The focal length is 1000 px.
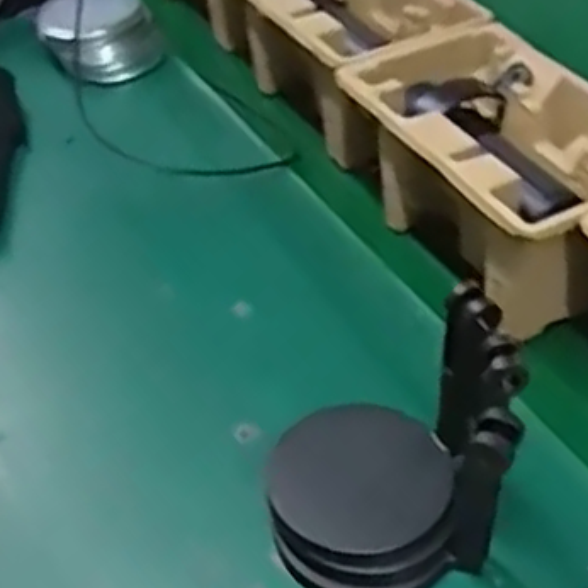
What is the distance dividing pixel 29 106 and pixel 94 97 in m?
0.055

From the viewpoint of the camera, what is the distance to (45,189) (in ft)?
2.575

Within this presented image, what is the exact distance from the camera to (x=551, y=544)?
0.529 m

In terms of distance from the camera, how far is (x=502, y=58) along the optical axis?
733mm

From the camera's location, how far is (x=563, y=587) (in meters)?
0.523

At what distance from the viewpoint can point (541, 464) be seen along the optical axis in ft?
1.751

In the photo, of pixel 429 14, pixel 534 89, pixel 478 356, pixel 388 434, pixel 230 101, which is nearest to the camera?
pixel 478 356

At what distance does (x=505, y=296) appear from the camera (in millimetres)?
636

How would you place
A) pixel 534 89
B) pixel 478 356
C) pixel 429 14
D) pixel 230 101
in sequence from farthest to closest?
pixel 230 101 > pixel 429 14 > pixel 534 89 > pixel 478 356

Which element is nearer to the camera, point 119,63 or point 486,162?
point 486,162

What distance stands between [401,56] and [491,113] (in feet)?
0.262

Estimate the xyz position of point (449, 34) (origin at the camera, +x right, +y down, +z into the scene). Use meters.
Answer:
(0.118, -0.197, 0.752)

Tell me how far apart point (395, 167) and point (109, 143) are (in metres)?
0.246

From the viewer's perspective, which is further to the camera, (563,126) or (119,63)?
(119,63)

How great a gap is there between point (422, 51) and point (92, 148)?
0.276 m

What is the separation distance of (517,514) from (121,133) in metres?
0.463

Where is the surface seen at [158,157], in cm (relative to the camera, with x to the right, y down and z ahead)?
(-11.0, -11.2, 81.7)

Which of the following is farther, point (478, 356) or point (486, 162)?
point (486, 162)

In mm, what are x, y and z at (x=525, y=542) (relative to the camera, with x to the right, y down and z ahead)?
(123, 132, 531)

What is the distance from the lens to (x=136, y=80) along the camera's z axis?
0.912 m

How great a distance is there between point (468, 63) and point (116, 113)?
0.303 meters

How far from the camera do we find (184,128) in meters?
0.851

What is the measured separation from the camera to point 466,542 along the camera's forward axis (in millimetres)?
525
